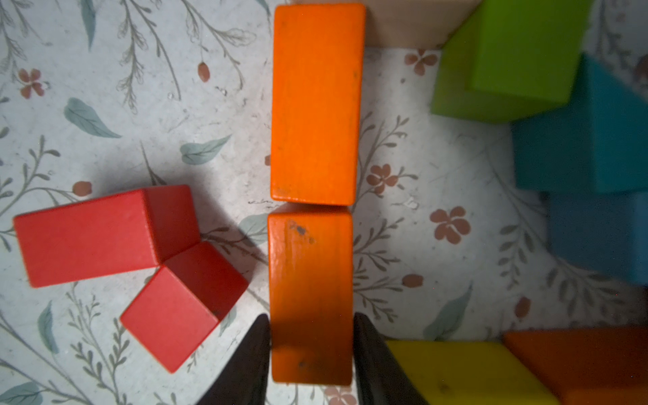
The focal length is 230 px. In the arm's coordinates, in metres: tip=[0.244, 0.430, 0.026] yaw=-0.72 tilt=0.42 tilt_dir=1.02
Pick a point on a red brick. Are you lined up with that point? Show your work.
Red brick: pixel (87, 238)
Spot straight below the gripper: (315, 328)
Offset right in the image: about -0.085 m
Offset up in the image: about 0.037 m
Image right, in the arm's axes = (cos(yaw), sin(yaw)) = (cos(-0.72), sin(-0.72)) = (0.752, -0.659)
Image up, in the arm's axes = (-sin(yaw), cos(yaw)) = (0.659, 0.752)
Move = offset right * image right + offset up * image up = -0.085 * (0.752, -0.659) + 0.037 * (0.659, 0.752) = (-0.040, 0.084) m
Target = tip + move = (0.244, 0.430) + (-0.040, 0.084) = (0.204, 0.514) m
Length of the move = sqrt((-0.040)^2 + 0.084^2) = 0.093 m
Lined up (within 0.02 m)? 0.093 >= 0.02, so no
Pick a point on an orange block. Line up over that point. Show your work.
Orange block: pixel (309, 273)
Spot straight below the gripper: (315, 328)
Offset right in the image: about -0.001 m
Offset up in the image: about 0.028 m
Image right, in the arm's axes = (cos(yaw), sin(yaw)) = (cos(-0.72), sin(-0.72)) = (0.752, -0.659)
Image up, in the arm's axes = (-sin(yaw), cos(yaw)) = (0.659, 0.752)
Move = offset right * image right + offset up * image up = -0.001 * (0.752, -0.659) + 0.028 * (0.659, 0.752) = (0.018, 0.022) m
Target = tip + move = (0.244, 0.430) + (0.018, 0.022) = (0.262, 0.452) m
Length of the move = sqrt(0.018^2 + 0.022^2) = 0.028 m
Lined up already (within 0.02 m)? 0.028 >= 0.02, so no
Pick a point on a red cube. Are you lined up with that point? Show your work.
Red cube: pixel (172, 322)
Spot straight below the gripper: (315, 328)
Offset right in the image: about -0.053 m
Offset up in the image: about 0.008 m
Image right, in the arm's axes = (cos(yaw), sin(yaw)) = (cos(-0.72), sin(-0.72)) = (0.752, -0.659)
Image up, in the arm's axes = (-sin(yaw), cos(yaw)) = (0.659, 0.752)
Move = offset right * image right + offset up * image up = -0.053 * (0.752, -0.659) + 0.008 * (0.659, 0.752) = (-0.035, 0.041) m
Target = tip + move = (0.244, 0.430) + (-0.035, 0.041) = (0.209, 0.471) m
Length of the move = sqrt((-0.035)^2 + 0.041^2) = 0.054 m
Lined up (within 0.02 m)? 0.054 >= 0.02, so no
